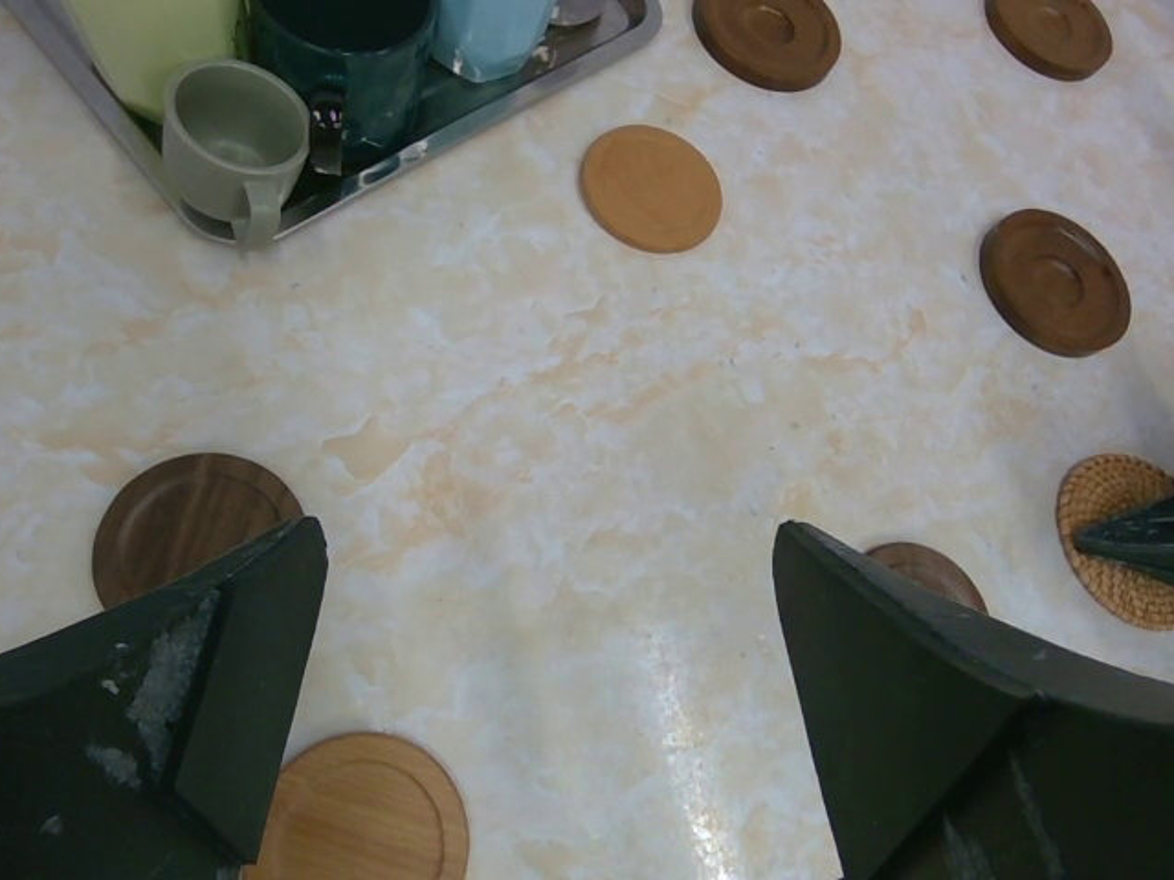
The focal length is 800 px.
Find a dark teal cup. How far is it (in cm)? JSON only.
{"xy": [349, 65], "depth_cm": 36.7}
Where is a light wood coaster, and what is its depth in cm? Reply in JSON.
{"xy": [367, 807], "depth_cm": 32.9}
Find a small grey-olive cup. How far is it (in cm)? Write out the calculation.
Location: (233, 138)
Edge pixels: (200, 213), (258, 69)
Apparent size = √((258 − 200)² + (213 − 69)²) = 155 px
Physical size ≈ 7.5 cm
Depth = focal length × physical size ÷ apparent size = 800 × 7.5 ÷ 155 = 38.7 cm
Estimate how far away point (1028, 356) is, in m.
0.510
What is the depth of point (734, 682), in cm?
38.9
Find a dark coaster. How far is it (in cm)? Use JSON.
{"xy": [193, 523], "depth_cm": 35.1}
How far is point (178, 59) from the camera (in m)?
0.367
